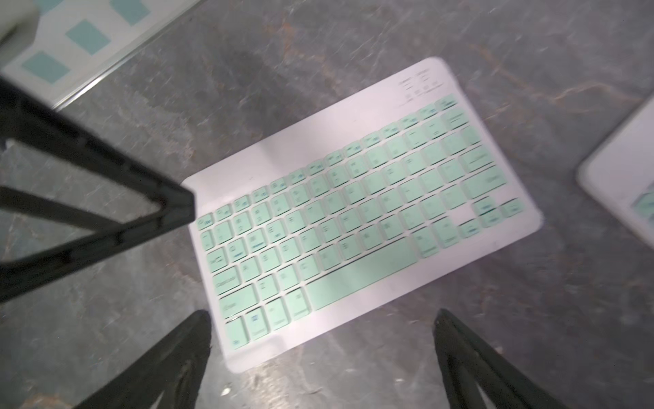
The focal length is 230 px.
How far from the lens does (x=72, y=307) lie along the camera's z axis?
0.189 metres

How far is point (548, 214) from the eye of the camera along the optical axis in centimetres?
16.4

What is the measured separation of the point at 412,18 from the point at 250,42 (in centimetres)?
15.4

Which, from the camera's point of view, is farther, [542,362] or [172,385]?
[542,362]

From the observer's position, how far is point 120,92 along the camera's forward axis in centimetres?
23.0

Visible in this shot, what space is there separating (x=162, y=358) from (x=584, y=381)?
23.4 cm

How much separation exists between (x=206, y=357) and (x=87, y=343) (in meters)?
0.168

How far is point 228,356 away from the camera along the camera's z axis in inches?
6.65

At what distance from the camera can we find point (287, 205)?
18.6 centimetres

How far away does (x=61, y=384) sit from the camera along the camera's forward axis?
17.7 cm

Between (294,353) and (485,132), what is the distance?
214 millimetres

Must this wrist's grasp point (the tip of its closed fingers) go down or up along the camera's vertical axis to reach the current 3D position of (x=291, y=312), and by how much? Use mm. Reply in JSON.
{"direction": "down", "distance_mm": 28}

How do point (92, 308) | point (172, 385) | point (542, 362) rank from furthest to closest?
1. point (92, 308)
2. point (542, 362)
3. point (172, 385)

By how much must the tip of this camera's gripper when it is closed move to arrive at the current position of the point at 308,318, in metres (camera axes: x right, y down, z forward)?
(-0.010, 0.031, 0.073)

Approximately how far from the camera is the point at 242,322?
17.2 centimetres

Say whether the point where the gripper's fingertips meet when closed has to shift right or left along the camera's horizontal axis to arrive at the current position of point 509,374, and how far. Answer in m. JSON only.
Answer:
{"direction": "right", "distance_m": 0.050}

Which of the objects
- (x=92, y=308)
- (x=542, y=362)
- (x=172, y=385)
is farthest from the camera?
(x=92, y=308)

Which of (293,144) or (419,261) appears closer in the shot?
(419,261)

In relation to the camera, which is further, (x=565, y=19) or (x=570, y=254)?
(x=565, y=19)

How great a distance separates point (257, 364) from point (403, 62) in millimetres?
255

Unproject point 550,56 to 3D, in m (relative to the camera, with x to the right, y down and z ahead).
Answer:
(0.188, -0.109, 0.187)

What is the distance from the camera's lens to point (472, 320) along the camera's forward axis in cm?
15.7

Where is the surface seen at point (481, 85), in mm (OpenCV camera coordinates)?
(133, -88, 189)

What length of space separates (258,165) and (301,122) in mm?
51

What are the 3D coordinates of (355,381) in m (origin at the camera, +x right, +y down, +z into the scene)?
(0.023, 0.117, 0.157)

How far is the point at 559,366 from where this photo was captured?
146 mm

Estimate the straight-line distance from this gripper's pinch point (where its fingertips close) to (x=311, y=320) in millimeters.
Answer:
80
